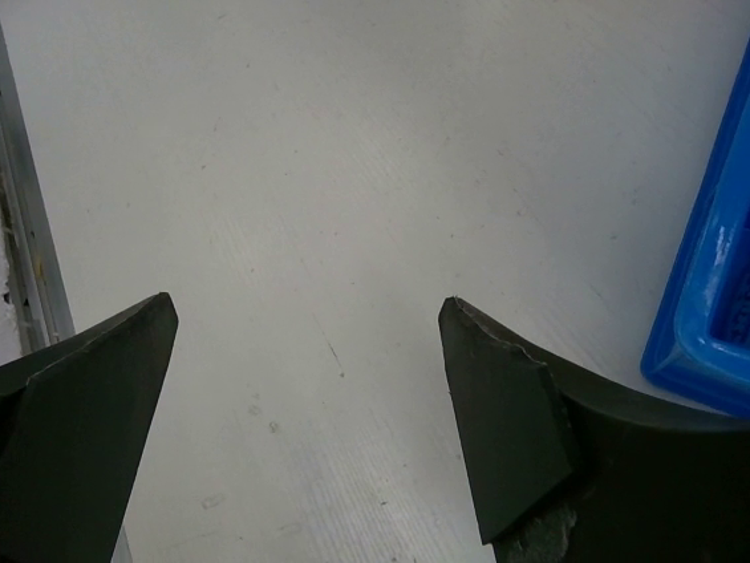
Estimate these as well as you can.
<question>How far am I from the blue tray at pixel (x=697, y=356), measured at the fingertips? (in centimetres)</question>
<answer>~12.3 cm.</answer>
